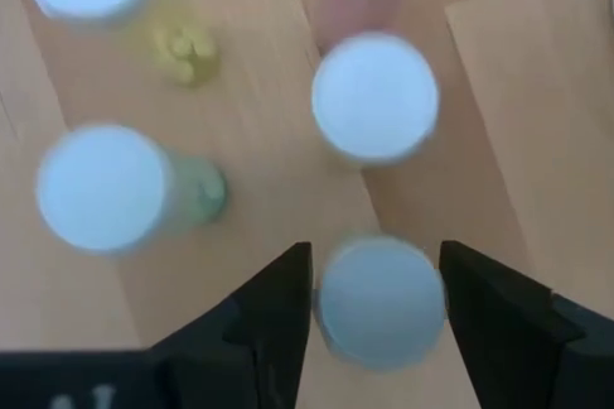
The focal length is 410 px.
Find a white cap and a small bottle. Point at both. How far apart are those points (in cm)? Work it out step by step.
White cap: pixel (375, 87), depth ≈ 8.1 cm
Small bottle: pixel (381, 312), depth ≈ 7.9 cm
Offset across the image ≈ 4.4 cm
Depth offset = 8.1 - 7.9 = 0.2 cm
Total distance = √(offset across the image² + depth offset²) = √(4.4² + 0.2²) = 4.4 cm
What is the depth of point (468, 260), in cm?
9.1
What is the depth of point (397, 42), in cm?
8.1
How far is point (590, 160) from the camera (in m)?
0.144
